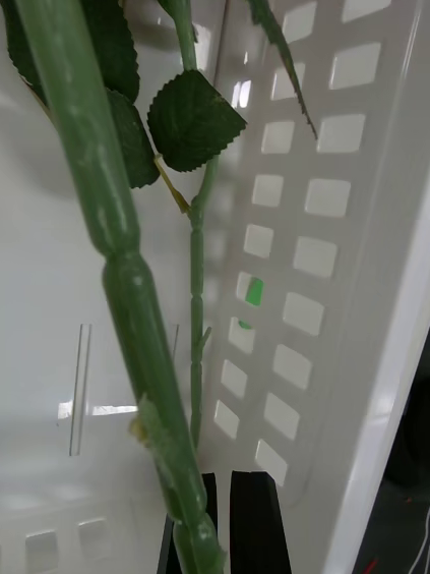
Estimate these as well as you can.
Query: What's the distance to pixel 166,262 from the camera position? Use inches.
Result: 7.9 in
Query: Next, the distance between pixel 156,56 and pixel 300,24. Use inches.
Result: 2.6 in
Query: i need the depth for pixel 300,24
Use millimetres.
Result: 177 mm
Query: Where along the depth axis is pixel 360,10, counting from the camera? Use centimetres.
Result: 15.1 cm
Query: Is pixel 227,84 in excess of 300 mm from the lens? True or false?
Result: False
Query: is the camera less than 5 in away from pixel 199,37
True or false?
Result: False
